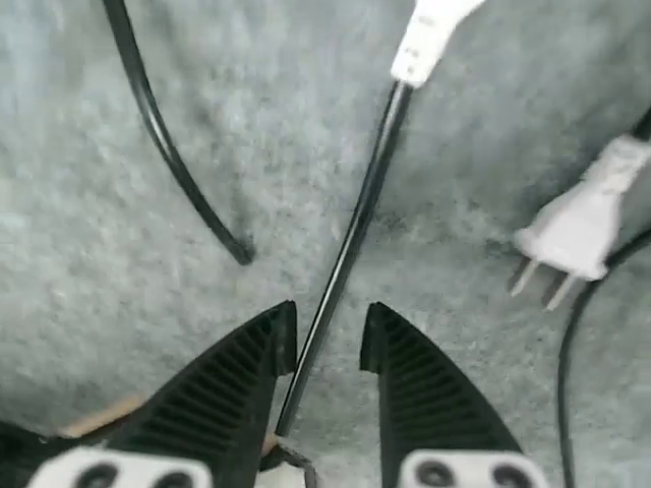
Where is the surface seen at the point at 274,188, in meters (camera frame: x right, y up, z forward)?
(-0.014, 0.016, 0.142)

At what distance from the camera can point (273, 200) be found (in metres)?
0.144

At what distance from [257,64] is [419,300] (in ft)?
0.305

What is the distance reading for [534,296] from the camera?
0.518 feet

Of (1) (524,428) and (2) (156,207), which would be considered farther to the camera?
(1) (524,428)

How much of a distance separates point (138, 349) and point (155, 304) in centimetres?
2.4

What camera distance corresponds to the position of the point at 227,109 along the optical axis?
131 millimetres

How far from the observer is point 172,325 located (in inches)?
6.78

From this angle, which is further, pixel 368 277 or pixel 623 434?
pixel 623 434

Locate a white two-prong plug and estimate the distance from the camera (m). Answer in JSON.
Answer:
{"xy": [574, 230], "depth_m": 0.140}

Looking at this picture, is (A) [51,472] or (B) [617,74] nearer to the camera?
(A) [51,472]

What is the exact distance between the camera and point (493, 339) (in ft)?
0.551

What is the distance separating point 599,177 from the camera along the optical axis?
5.31 inches

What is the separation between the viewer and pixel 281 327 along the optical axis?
0.387ft

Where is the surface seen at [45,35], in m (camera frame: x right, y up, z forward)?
(-0.073, 0.054, 0.123)

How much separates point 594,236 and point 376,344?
78mm

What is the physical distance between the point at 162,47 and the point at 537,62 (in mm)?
99

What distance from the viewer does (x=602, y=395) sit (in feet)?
0.586

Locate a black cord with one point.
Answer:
(355,223)
